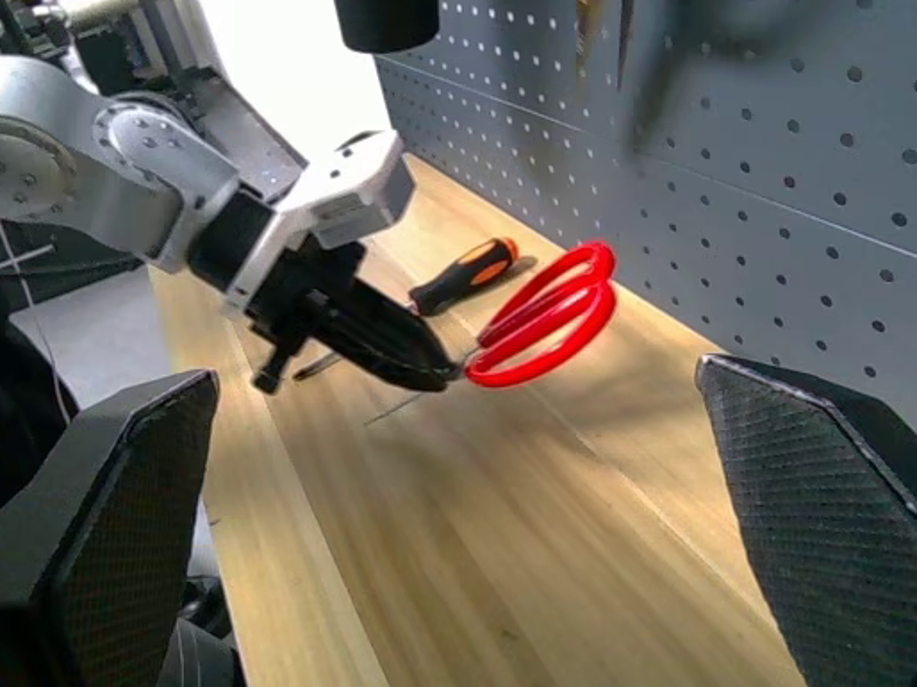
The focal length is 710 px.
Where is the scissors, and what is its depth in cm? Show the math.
Pixel: (537, 309)
Endpoints: (484, 386), (614, 256)
Apparent size = √((614 - 484)² + (386 - 256)²) = 184 px
Physical size ≈ 8.9 cm
Depth = focal length × physical size / apparent size = 710 × 8.9 / 184 = 34.3 cm
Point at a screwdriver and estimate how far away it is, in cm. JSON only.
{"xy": [482, 264], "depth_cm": 48.9}
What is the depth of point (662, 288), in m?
0.417
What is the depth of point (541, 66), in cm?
43.4
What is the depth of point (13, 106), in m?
0.288
